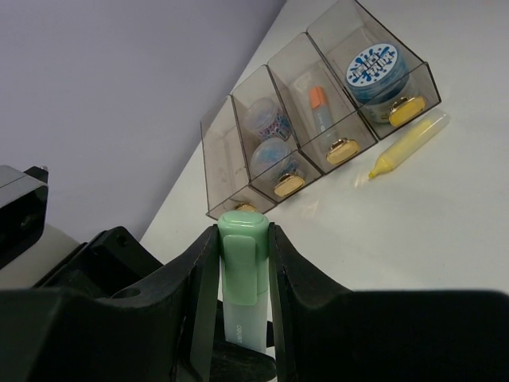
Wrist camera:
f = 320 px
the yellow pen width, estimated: 2.2 centimeters
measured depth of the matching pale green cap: 13.7 centimeters
